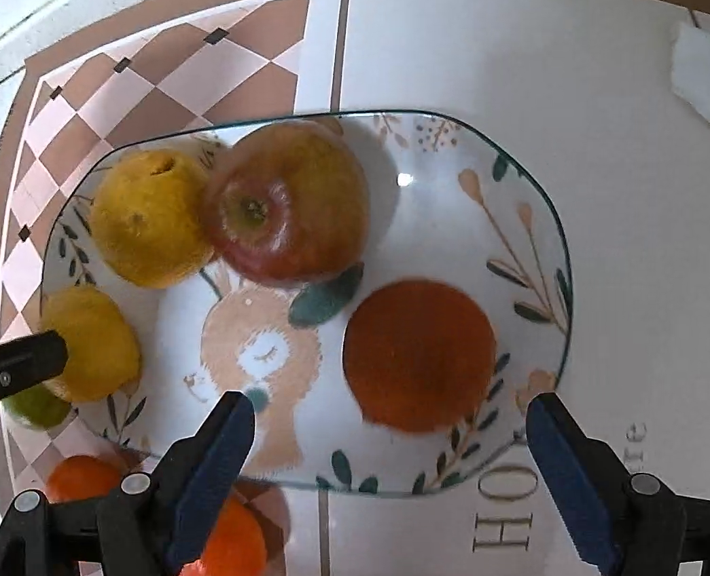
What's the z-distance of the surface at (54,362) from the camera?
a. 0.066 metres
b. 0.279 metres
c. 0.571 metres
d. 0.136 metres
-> d. 0.136 metres
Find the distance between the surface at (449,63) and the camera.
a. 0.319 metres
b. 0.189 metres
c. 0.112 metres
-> b. 0.189 metres
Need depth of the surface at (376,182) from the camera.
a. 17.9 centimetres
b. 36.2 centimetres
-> a. 17.9 centimetres
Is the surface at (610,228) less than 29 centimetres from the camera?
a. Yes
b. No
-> a. Yes
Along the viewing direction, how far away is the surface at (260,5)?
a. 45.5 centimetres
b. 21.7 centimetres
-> b. 21.7 centimetres
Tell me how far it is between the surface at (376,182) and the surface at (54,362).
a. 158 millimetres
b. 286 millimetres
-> a. 158 millimetres
